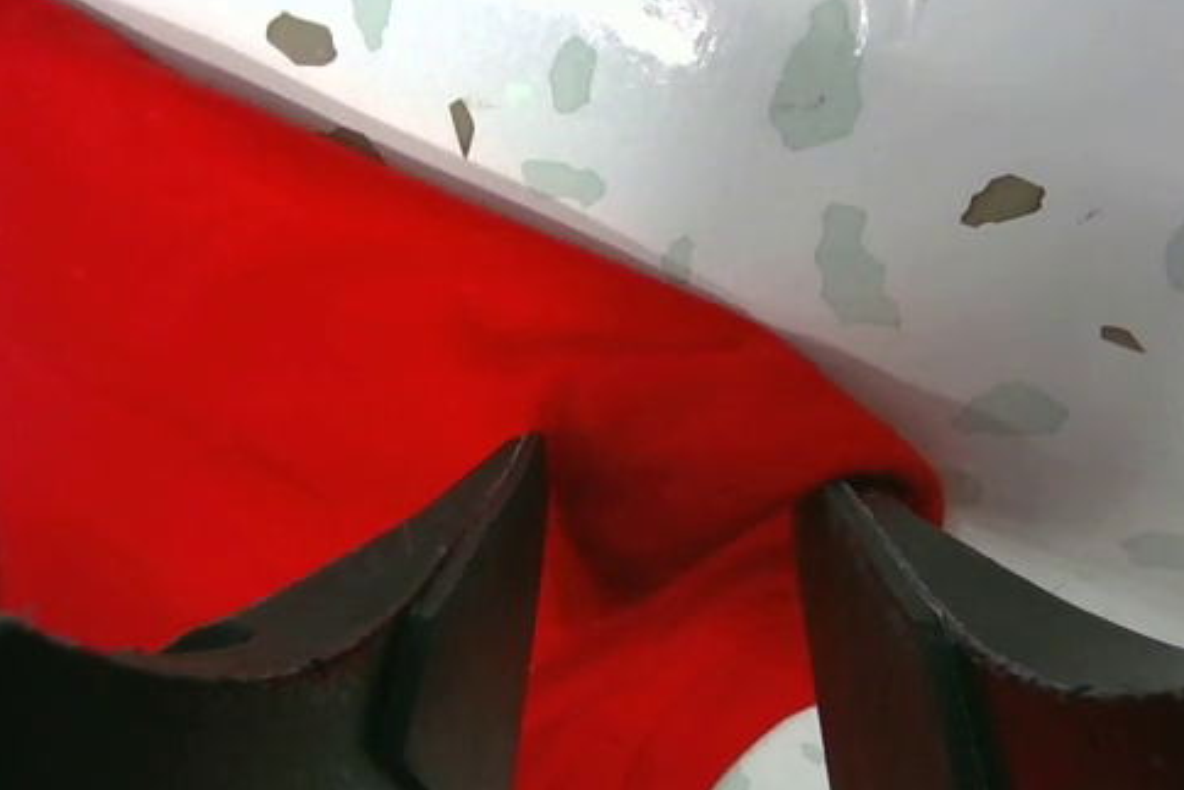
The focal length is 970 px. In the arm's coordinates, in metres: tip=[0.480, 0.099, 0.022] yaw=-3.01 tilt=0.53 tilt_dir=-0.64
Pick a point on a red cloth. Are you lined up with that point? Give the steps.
Red cloth: at (194, 346)
Where the gripper would land: (673, 447)
Error right in the image ≈ -0.098 m
Error up in the image ≈ -0.003 m
Image right, in the arm's axes = (cos(yaw), sin(yaw)) = (cos(-3.01), sin(-3.01)) = (-0.991, -0.131)
Image up, in the arm's axes = (-sin(yaw), cos(yaw)) = (0.131, -0.991)
Move = error right * image right + error up * image up = -0.098 * (-0.991, -0.131) + (-0.003) * (0.131, -0.991) = (0.097, 0.016) m
Target = tip + move = (0.480, 0.099) + (0.097, 0.016) = (0.577, 0.115) m
Distance to move = sqrt(0.097^2 + 0.016^2) = 0.098 m
Lined up (within 0.02 m)? 0.098 >= 0.02, so no
